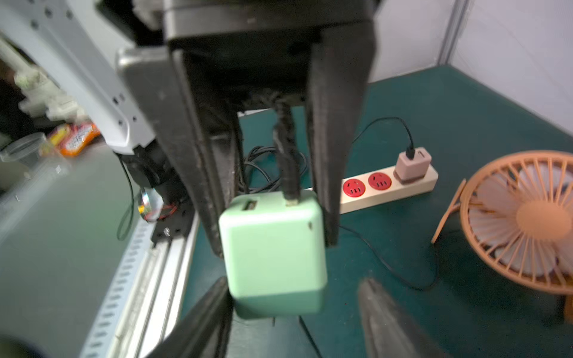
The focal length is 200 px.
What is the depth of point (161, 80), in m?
0.07
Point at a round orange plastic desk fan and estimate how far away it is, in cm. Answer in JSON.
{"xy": [514, 206], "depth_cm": 22.6}
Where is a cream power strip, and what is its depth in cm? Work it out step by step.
Location: (369, 189)
Opposite edges: (382, 169), (390, 200)
Size in pixels = √((390 − 382)² + (200 − 169)²) = 32 px
True size ≈ 5.4 cm
Distance from the camera = focal length × true size ÷ size in pixels = 200 × 5.4 ÷ 32 = 33.8 cm
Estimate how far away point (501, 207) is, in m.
0.23
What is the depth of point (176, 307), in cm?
29.6
